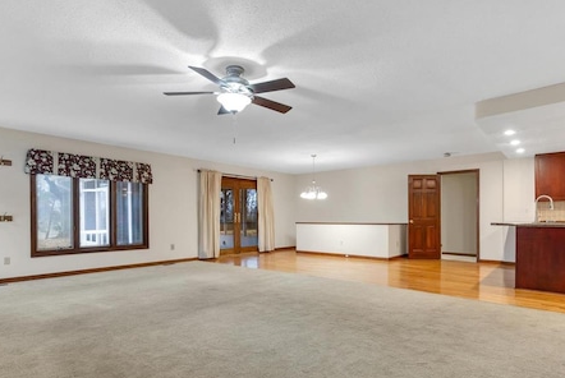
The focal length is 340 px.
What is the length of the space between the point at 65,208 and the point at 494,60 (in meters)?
6.93

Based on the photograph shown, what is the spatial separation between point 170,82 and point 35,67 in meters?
1.25

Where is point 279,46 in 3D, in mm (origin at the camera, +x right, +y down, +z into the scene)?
(-29, -1187, 3035)

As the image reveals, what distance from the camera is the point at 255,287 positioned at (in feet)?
16.2

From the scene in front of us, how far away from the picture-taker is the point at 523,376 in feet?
7.01

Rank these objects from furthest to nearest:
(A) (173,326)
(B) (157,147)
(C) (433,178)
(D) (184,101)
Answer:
(C) (433,178)
(B) (157,147)
(D) (184,101)
(A) (173,326)

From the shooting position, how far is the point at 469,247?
9010mm

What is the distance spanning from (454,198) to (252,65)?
26.1 feet

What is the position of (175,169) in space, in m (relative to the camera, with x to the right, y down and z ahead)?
(-2.52, -0.43, 8.18)

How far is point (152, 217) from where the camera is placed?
25.0ft

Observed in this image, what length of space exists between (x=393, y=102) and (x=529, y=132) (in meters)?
2.26

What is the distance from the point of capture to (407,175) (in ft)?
30.2

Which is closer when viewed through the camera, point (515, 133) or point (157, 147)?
point (515, 133)

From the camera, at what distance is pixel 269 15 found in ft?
8.56

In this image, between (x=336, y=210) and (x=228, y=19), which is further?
(x=336, y=210)

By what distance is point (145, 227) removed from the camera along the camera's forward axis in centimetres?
746

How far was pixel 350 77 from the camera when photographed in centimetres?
371

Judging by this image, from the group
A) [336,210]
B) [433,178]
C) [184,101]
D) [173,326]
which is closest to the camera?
[173,326]

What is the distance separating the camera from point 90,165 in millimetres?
6606

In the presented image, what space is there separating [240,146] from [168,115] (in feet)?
7.42

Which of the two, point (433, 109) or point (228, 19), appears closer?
point (228, 19)

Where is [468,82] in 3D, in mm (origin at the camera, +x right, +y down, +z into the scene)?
(1987, -1120, 3822)

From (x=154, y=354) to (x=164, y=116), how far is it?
352 cm
